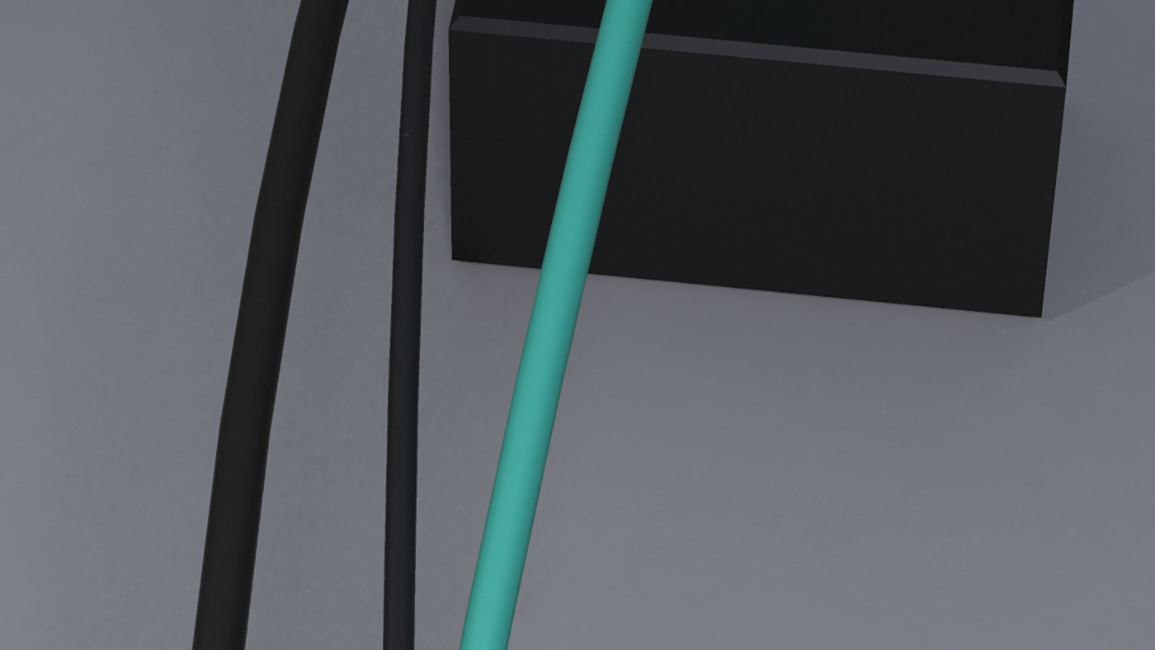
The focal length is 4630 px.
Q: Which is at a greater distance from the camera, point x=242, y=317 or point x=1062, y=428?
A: point x=1062, y=428
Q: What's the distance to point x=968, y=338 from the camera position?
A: 895 millimeters
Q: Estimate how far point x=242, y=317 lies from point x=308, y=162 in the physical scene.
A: 29 millimeters
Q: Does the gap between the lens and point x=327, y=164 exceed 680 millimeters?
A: yes
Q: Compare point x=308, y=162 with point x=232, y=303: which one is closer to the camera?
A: point x=308, y=162
